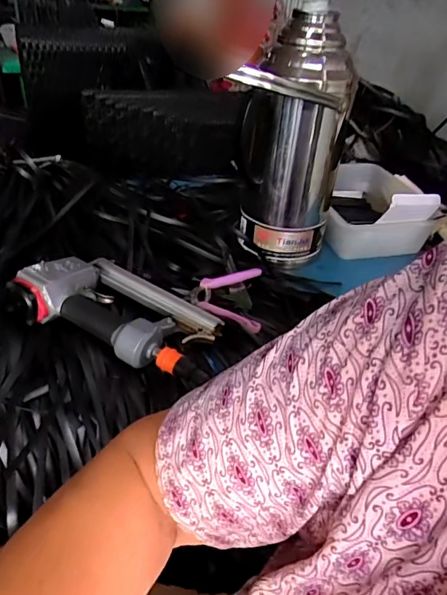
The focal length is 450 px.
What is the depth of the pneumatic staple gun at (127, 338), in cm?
57.6
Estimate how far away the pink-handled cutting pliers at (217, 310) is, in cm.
64.7
